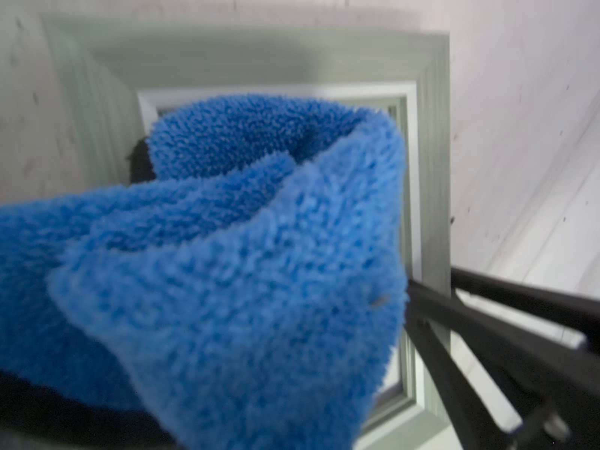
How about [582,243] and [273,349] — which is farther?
[582,243]

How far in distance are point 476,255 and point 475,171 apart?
50 mm

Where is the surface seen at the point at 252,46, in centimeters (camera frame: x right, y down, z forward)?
(-1.6, -5.7, 8.4)

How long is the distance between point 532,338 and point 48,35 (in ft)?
0.57

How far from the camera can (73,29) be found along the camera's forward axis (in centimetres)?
7.0

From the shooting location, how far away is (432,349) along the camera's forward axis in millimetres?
116

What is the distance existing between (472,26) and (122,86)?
0.537 feet

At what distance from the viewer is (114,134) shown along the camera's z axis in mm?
74

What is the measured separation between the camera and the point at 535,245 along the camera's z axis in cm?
19.0

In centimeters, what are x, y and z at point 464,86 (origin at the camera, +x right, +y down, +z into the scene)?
(8.6, -6.8, 13.7)

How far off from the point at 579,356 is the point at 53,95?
175mm

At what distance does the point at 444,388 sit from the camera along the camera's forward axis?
0.363 ft

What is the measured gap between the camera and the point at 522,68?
154mm

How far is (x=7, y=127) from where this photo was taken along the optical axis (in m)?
0.07

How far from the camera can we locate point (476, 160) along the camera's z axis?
0.15m

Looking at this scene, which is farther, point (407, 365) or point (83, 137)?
point (407, 365)

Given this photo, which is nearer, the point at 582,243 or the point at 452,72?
the point at 452,72
